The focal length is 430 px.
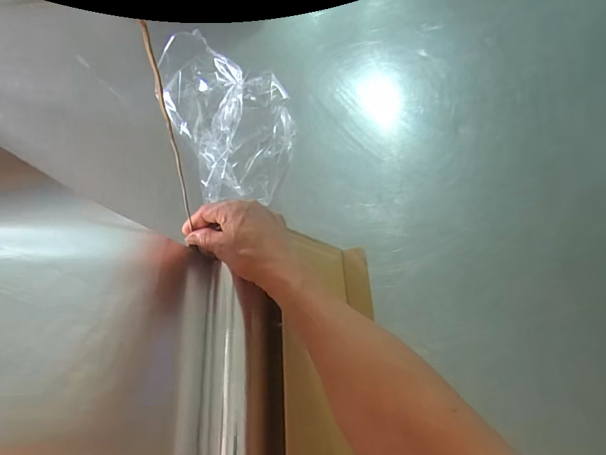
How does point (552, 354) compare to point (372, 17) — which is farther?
point (372, 17)

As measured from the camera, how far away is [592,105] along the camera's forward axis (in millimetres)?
720

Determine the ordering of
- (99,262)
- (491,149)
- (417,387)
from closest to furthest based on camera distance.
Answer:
(417,387) < (99,262) < (491,149)

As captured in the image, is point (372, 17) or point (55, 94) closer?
point (55, 94)

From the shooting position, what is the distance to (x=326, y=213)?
63.9cm

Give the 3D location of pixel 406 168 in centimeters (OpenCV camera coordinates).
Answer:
(15.6, -8.9, 66.5)

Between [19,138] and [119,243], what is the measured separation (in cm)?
44.7

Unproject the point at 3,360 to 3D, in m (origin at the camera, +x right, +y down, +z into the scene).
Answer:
(-0.211, 0.094, 0.283)

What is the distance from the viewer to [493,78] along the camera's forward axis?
0.748 meters

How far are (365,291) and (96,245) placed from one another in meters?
0.316

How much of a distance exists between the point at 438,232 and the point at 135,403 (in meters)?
0.441

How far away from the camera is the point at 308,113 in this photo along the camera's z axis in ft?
2.397

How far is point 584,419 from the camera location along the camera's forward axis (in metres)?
0.563

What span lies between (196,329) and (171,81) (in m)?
0.466

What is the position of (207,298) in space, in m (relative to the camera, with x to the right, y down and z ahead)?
(-0.115, 0.086, 0.504)

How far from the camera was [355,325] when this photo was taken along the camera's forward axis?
37.0 centimetres

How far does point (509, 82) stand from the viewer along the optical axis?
0.746m

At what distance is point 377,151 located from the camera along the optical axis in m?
0.686

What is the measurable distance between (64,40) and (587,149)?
36.90 inches

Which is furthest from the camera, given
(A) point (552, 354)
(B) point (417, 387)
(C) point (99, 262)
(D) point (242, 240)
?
(A) point (552, 354)

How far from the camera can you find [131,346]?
383 millimetres

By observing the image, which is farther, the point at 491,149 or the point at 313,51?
the point at 313,51

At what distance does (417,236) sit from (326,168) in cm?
17.1
